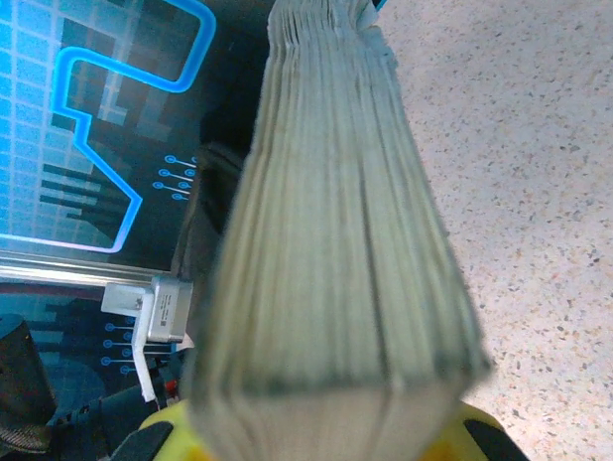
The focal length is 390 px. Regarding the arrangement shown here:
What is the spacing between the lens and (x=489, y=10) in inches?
12.03

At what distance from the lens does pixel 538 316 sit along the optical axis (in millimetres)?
232

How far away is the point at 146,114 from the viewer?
55.4 centimetres

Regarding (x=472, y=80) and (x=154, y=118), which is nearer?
(x=472, y=80)

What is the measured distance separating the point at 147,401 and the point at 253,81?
1.379ft

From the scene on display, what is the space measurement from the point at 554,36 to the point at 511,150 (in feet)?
0.257

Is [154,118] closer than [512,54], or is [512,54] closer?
[512,54]

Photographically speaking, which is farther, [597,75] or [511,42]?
[511,42]

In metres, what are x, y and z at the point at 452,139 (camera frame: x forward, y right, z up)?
(0.313, 0.119, 0.073)

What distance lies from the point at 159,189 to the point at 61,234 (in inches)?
10.17

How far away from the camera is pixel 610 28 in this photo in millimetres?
228

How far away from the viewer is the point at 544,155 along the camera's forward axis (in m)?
0.247

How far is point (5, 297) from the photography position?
2.575 ft

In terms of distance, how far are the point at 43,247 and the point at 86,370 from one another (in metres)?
0.269

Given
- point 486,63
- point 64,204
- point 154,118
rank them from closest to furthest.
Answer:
point 486,63
point 154,118
point 64,204

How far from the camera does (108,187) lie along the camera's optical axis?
673mm

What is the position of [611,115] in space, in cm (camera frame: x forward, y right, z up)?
(21.9, 17.5, 6.6)

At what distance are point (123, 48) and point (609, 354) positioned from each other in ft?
1.788

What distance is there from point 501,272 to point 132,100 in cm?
50.4

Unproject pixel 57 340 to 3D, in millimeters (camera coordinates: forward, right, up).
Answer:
(794, -513, -226)

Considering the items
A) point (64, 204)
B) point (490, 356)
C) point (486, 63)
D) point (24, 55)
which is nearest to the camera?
point (490, 356)

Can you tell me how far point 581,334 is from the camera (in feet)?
0.691

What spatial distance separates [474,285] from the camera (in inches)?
10.71
